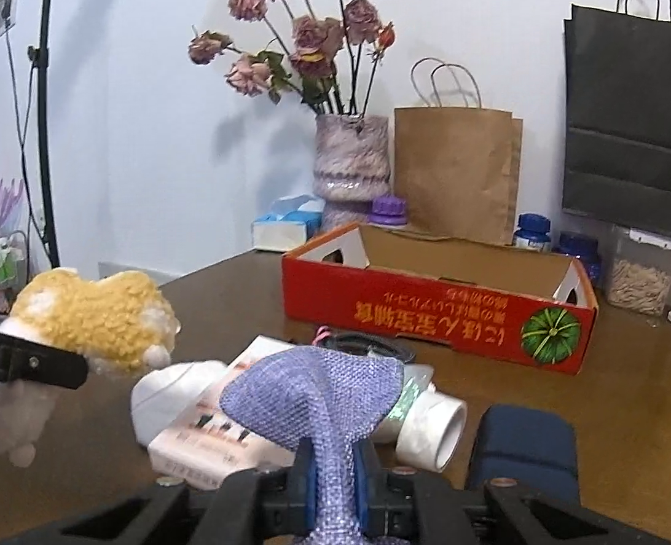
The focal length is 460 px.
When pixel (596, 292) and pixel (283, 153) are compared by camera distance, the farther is pixel (283, 153).
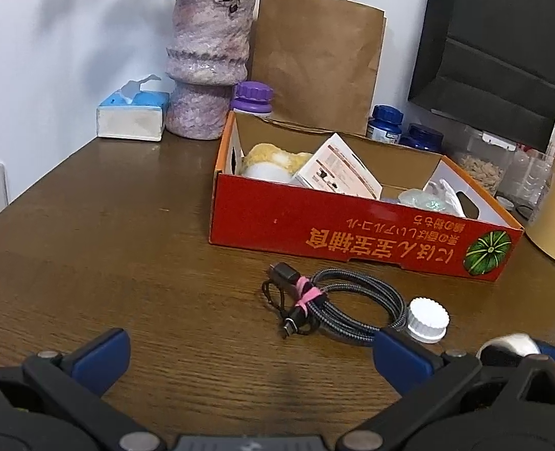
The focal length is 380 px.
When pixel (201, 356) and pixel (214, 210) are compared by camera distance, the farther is pixel (214, 210).
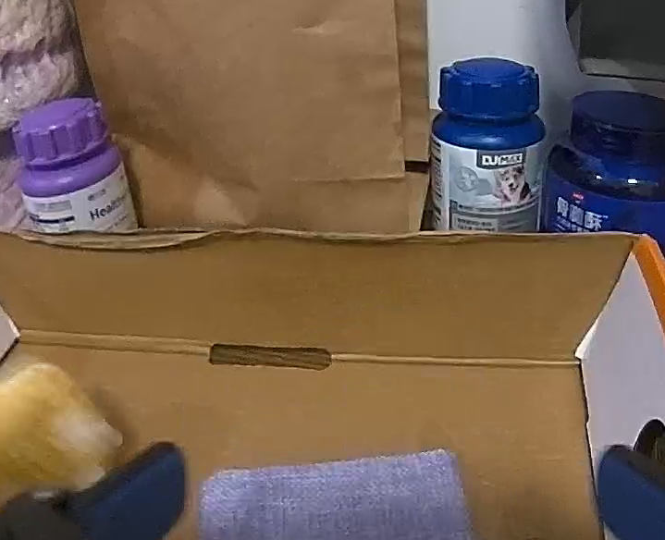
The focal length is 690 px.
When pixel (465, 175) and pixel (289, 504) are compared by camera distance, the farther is pixel (465, 175).
